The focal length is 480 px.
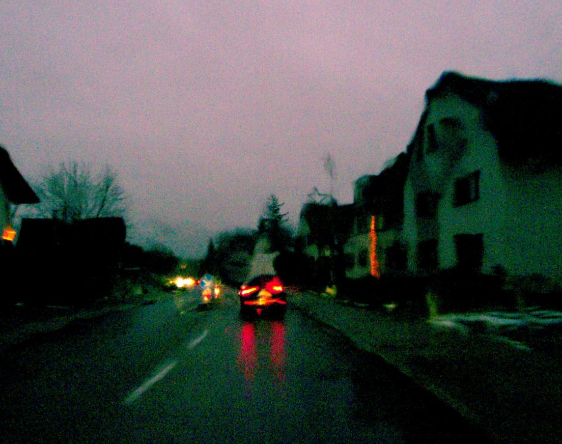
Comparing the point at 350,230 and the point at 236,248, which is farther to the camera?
the point at 350,230

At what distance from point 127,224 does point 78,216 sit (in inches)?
152

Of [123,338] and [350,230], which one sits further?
[350,230]

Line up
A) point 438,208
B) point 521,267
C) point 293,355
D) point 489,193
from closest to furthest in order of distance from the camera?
point 293,355 → point 521,267 → point 489,193 → point 438,208

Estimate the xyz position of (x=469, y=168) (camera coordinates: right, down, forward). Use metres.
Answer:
(8.72, -2.34, 22.35)

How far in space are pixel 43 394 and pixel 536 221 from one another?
19.1m

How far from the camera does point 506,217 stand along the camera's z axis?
19.4 metres

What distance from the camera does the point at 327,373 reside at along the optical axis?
726cm

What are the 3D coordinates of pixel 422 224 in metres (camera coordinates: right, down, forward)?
(8.10, 0.19, 27.20)

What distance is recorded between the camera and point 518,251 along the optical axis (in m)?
19.3

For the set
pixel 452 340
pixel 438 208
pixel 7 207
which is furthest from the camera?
pixel 7 207

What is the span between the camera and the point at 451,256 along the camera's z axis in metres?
23.8

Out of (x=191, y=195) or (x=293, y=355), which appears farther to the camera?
(x=191, y=195)

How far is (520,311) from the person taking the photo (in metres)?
14.0

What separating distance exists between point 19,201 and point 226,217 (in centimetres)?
1740

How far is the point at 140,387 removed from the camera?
21.2ft

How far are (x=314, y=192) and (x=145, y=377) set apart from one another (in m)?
22.4

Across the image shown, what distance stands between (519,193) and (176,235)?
1546cm

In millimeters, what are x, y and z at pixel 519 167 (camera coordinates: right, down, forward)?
(9707, -2133, 19676)

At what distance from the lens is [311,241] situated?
58.9 metres

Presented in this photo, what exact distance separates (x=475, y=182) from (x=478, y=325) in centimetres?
1241

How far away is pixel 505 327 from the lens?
445 inches

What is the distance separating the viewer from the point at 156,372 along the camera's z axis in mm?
7446
